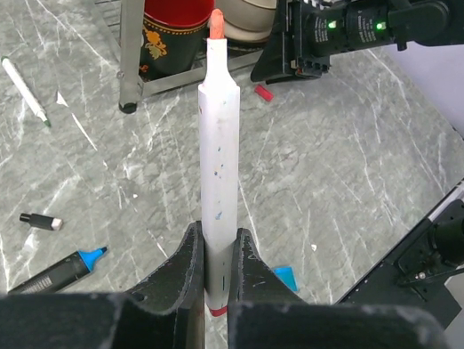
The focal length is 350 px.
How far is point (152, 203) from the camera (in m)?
0.43
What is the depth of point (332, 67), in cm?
63.4
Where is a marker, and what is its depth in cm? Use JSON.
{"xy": [77, 264], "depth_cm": 36.2}
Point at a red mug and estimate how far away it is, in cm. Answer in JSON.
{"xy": [179, 4], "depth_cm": 45.3}
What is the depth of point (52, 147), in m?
0.42
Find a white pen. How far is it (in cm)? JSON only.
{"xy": [34, 104], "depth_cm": 42.6}
